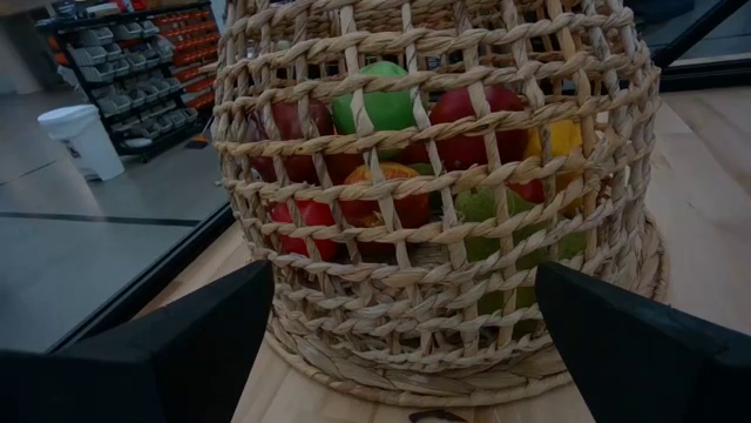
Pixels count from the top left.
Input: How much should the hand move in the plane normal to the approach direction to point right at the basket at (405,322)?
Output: right 0.004 metres, down 0.069 metres
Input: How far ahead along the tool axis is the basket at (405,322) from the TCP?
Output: 0.077 metres
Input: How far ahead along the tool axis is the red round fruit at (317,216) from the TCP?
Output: 0.096 metres
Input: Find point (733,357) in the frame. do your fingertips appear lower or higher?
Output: higher
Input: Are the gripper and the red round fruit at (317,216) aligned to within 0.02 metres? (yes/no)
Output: no
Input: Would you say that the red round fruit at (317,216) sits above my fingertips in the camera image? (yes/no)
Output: yes
